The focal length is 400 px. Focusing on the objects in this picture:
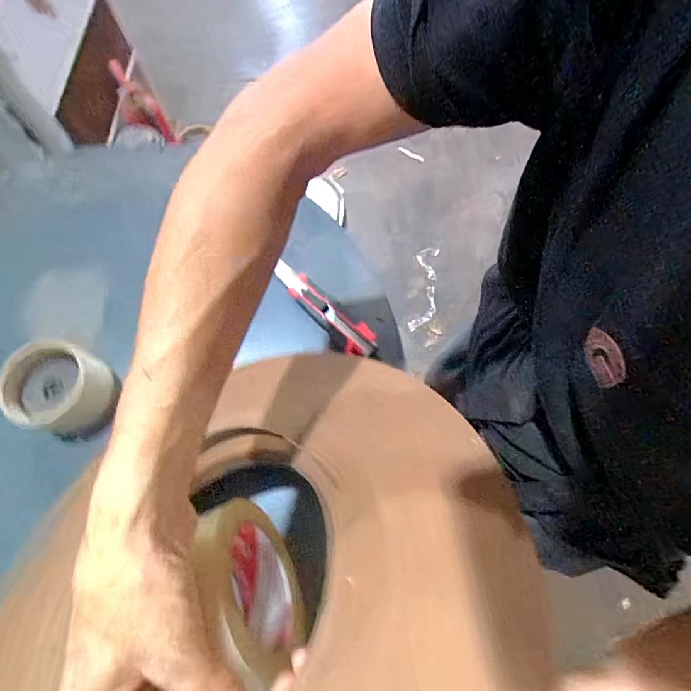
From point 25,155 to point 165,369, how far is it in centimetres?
116.4

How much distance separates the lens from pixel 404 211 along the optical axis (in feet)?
5.286

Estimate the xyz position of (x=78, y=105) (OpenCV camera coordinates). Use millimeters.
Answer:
(-841, -756, 1257)

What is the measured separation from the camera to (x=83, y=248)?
0.537 m

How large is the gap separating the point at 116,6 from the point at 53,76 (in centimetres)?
30.0

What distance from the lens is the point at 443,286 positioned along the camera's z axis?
5.295 ft

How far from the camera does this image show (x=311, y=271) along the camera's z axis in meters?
1.718

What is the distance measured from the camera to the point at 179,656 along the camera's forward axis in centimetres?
18.5

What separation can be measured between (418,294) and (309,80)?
1412mm

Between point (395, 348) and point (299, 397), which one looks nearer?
point (299, 397)

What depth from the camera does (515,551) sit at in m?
0.219

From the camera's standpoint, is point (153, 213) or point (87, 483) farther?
point (153, 213)

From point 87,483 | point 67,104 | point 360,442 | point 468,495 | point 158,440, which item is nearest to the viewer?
point 158,440

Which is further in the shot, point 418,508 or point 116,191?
point 116,191

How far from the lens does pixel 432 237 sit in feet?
5.849

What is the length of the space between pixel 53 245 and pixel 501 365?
1.912 feet

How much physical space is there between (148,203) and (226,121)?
0.424 meters

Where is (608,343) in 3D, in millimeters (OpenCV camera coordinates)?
(138, -1, 209)

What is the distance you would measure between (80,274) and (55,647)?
436 millimetres

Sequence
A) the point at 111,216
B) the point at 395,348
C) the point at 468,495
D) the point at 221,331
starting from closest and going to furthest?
the point at 221,331
the point at 468,495
the point at 395,348
the point at 111,216

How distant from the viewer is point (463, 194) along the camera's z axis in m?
1.650

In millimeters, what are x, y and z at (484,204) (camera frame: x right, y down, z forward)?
(607, -615, 1738)

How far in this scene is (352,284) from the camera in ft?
6.108
